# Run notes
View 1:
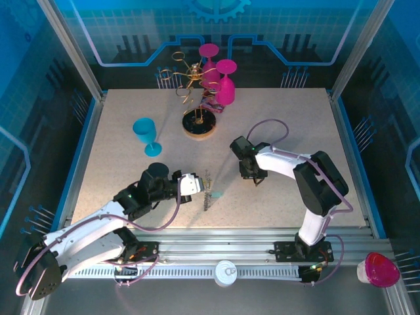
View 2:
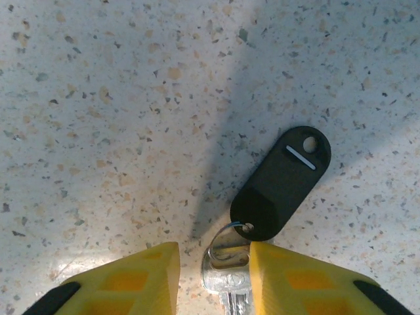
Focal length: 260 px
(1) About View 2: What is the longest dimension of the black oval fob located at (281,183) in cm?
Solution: approx. 5 centimeters
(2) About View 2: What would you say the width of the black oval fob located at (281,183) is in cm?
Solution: approx. 2 centimeters
